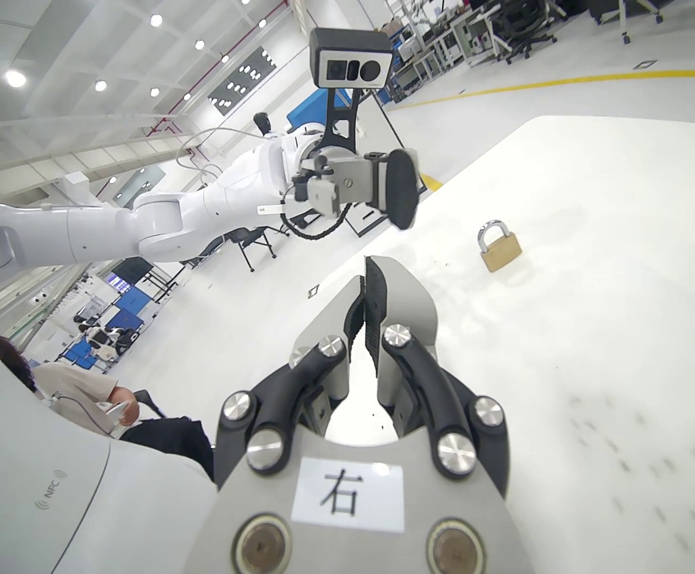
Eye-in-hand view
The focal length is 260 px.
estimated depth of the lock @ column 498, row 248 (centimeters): 30
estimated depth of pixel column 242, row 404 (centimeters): 7
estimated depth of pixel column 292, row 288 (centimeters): 267
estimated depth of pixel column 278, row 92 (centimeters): 509
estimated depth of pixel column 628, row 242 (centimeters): 23
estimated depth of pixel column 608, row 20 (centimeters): 228
